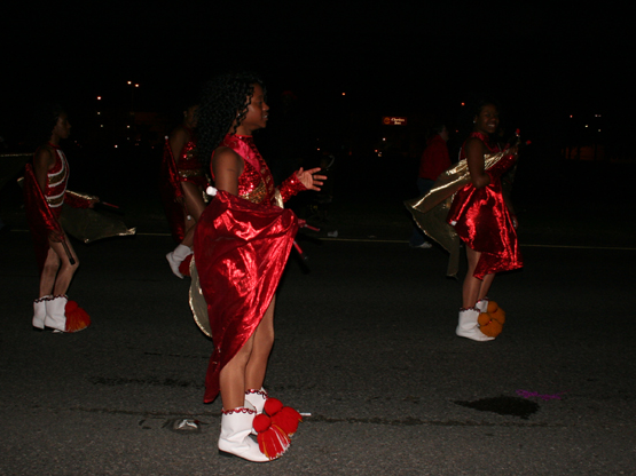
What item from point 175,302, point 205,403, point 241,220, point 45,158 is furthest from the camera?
point 175,302

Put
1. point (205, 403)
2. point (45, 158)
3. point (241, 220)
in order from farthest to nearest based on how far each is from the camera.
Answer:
1. point (45, 158)
2. point (205, 403)
3. point (241, 220)

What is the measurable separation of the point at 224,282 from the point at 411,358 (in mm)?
2071

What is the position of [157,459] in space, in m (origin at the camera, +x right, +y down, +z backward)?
(-0.76, 1.05, -3.14)

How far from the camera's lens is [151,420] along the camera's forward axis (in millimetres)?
3583

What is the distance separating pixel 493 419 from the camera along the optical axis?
366cm

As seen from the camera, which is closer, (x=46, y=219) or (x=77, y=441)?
(x=77, y=441)

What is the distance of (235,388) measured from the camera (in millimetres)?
3111

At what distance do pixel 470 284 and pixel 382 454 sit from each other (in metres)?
2.21

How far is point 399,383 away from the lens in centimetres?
420

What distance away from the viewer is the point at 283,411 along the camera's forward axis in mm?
3263

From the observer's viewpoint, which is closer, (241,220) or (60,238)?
(241,220)

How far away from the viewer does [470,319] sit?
512cm

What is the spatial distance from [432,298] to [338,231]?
4.76 metres

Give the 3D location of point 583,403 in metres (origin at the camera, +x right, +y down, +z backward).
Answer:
(1.58, 0.99, -3.91)

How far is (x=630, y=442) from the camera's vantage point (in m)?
3.39

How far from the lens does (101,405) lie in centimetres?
377

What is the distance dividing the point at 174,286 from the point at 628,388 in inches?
172

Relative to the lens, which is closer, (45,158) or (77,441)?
(77,441)

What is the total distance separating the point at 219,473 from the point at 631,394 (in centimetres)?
262

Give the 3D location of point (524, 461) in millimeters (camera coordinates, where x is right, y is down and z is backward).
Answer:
(992, 1079, -3167)

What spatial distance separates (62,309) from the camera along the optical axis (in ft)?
16.7

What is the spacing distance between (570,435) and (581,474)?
43 cm
